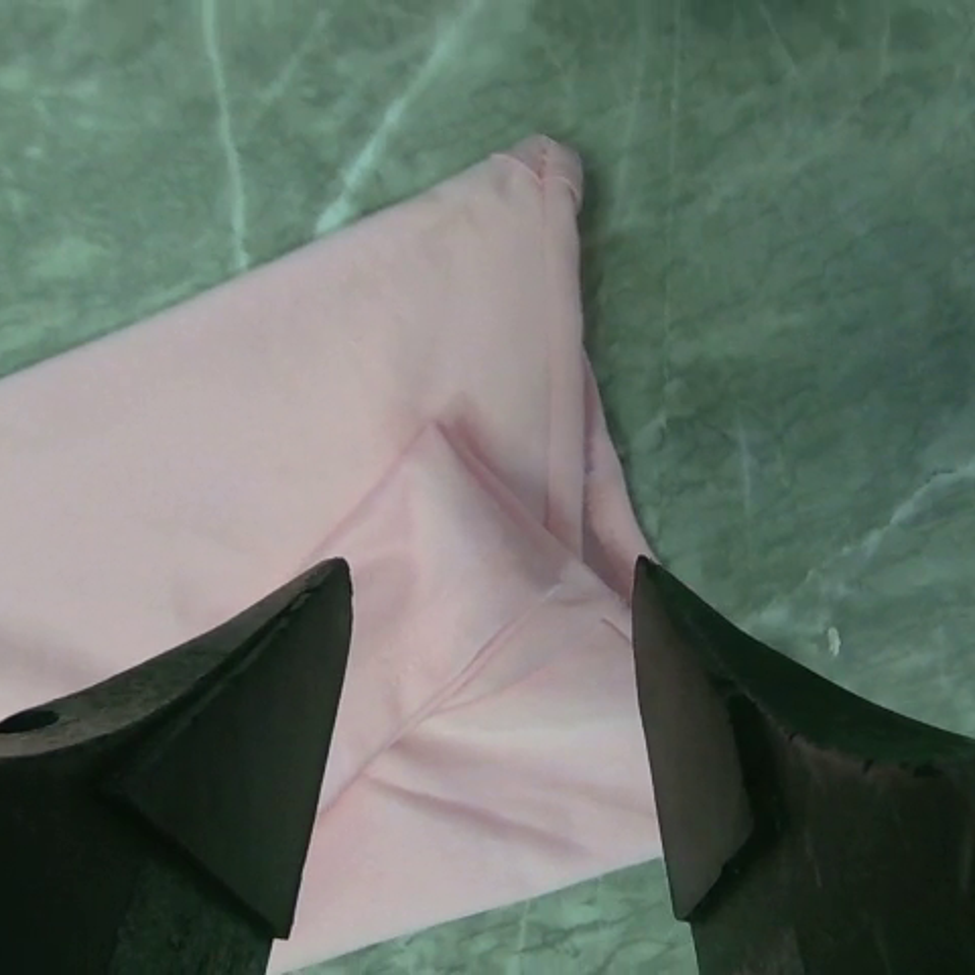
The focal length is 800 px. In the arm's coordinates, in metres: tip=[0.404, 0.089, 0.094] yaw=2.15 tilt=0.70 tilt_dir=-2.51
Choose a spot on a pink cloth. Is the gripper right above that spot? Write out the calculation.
Pink cloth: at (380, 401)
Going straight down, the gripper lands at: (514, 494)
Offset right in the picture: about -0.039 m
Offset up in the picture: about 0.027 m
Picture right, in the arm's axes = (cos(yaw), sin(yaw)) = (cos(2.15), sin(2.15)) = (-0.547, 0.837)
Picture up, in the arm's axes = (-sin(yaw), cos(yaw)) = (-0.837, -0.547)
Move = offset right * picture right + offset up * picture up = -0.039 * (-0.547, 0.837) + 0.027 * (-0.837, -0.547) = (-0.001, -0.047) m
Target = tip + move = (0.404, 0.089) + (-0.001, -0.047) = (0.403, 0.042) m
Distance to move = sqrt((-0.001)^2 + (-0.047)^2) = 0.047 m
Lined up (within 0.02 m)? 0.047 >= 0.02, so no
